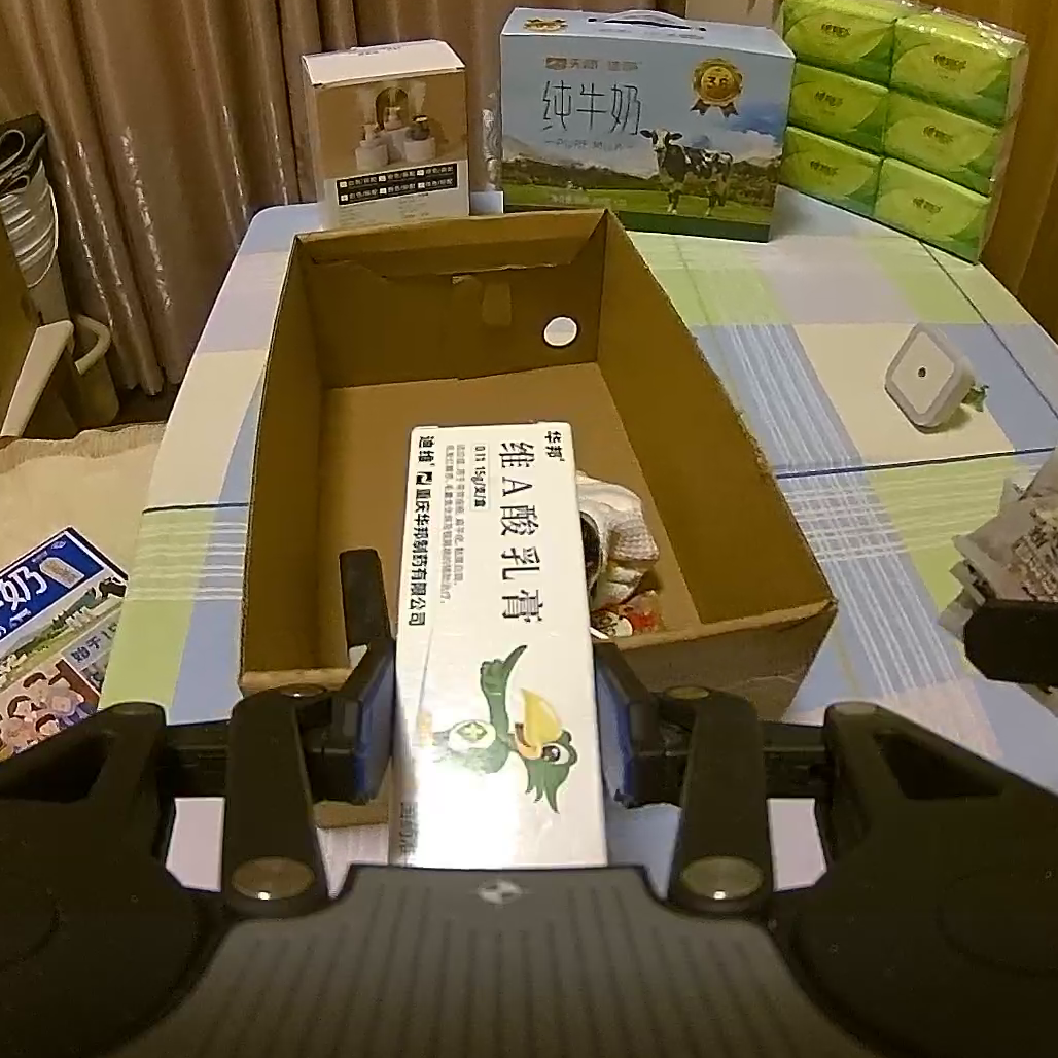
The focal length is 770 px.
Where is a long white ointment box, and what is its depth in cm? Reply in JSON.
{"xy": [492, 621], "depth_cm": 14.6}
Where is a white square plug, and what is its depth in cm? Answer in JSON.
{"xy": [924, 378], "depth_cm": 50.9}
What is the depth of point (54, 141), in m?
1.317
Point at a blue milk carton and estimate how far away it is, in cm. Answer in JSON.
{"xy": [642, 125], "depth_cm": 65.8}
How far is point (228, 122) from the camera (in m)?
1.423
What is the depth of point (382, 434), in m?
0.522
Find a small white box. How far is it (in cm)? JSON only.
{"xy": [395, 125], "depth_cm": 60.9}
